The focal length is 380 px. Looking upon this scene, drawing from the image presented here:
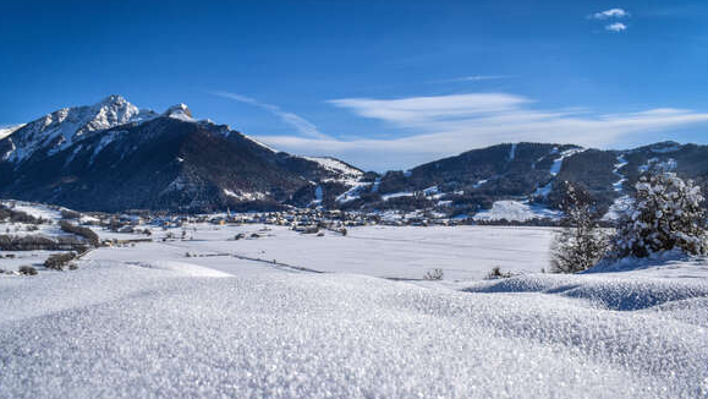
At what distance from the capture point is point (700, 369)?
296 cm

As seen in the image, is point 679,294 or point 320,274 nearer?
point 679,294

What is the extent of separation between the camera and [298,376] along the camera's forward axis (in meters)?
2.58

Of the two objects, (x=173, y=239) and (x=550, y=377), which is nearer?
(x=550, y=377)

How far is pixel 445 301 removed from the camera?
15.3 ft

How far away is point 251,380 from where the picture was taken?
2.56m

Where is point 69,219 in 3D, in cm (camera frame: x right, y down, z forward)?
(-5849, 420, 7699)

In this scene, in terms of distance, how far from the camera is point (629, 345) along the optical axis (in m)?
3.32

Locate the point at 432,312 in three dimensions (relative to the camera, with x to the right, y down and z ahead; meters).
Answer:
(0.90, 1.31, 4.42)

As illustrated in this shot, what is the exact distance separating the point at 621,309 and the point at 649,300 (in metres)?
0.44

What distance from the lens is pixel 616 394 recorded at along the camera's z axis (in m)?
2.63

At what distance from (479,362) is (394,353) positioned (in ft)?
2.09

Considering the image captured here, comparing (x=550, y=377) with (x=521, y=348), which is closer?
(x=550, y=377)

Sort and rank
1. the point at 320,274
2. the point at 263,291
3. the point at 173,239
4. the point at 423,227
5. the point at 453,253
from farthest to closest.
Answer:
the point at 423,227
the point at 173,239
the point at 453,253
the point at 320,274
the point at 263,291

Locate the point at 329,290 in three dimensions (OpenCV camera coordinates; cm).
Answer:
(-34, 126, 523)

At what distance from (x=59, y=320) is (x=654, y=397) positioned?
520cm

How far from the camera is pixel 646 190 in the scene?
11.2 m

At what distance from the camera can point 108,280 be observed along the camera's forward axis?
21.5 ft

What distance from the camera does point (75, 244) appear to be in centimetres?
4594

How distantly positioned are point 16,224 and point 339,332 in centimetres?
6923

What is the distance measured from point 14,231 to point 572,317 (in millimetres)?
60221

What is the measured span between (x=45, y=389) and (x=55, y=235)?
194ft

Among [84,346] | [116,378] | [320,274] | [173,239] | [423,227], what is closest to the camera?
[116,378]
